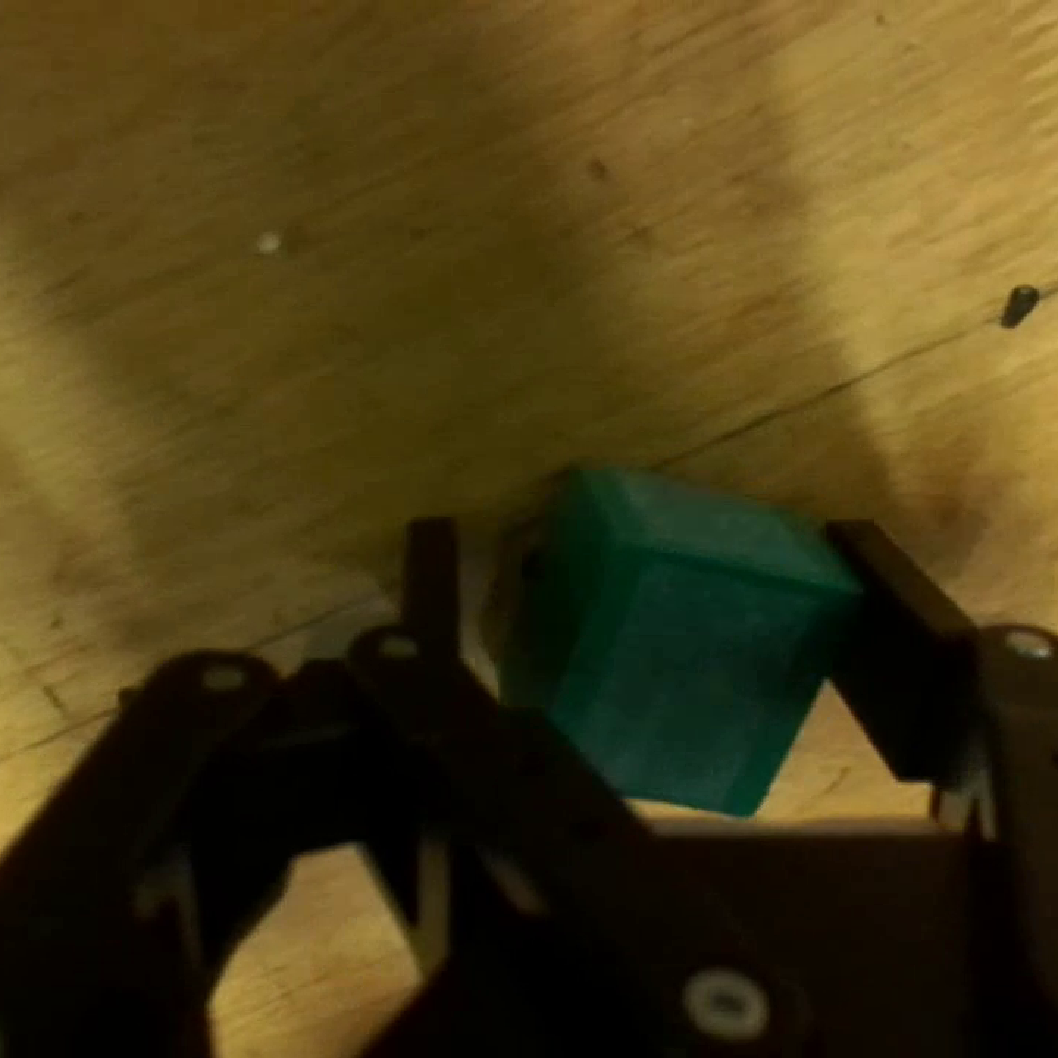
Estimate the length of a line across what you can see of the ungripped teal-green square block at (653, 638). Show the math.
True span: about 4.6 cm
Endpoints: (507, 597), (820, 686)
Apparent span = sqrt((820 - 507)^2 + (686 - 597)^2) = 325 px
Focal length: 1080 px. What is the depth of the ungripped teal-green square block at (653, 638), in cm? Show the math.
Depth = focal length * true span / apparent span = 1080 * 4.6 / 325 = 15.3 cm
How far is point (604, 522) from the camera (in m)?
0.14
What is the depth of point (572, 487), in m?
0.15
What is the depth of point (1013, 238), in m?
0.15
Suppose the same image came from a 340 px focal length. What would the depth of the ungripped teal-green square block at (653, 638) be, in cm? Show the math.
Depth = focal length * true span / apparent span = 340 * 4.6 / 325 = 4.8 cm
